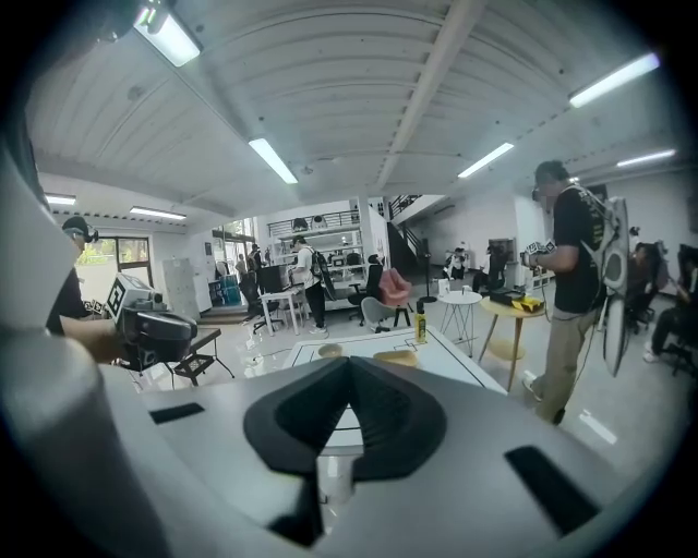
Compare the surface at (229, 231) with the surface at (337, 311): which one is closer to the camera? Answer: Going with the surface at (337, 311).
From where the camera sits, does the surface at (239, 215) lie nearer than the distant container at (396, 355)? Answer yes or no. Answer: No
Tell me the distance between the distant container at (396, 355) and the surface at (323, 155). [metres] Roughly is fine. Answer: 2.8 m
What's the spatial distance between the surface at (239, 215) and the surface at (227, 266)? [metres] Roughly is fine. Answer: 2.5 m or so.
